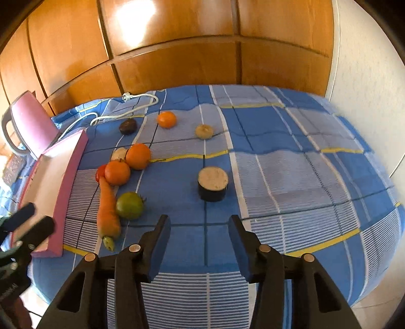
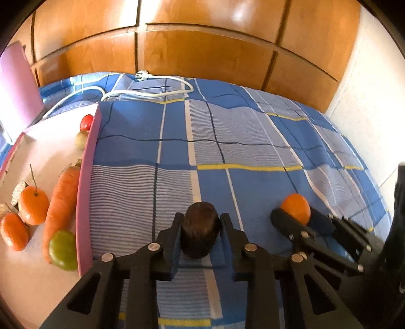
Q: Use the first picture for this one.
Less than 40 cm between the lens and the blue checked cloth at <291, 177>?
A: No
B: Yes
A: B
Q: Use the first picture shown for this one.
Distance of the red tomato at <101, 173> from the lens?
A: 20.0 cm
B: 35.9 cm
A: A
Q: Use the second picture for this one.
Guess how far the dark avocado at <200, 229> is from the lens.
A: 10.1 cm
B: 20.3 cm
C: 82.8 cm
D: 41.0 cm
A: A
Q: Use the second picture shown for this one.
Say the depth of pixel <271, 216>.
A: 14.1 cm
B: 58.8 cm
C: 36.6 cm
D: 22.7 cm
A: A
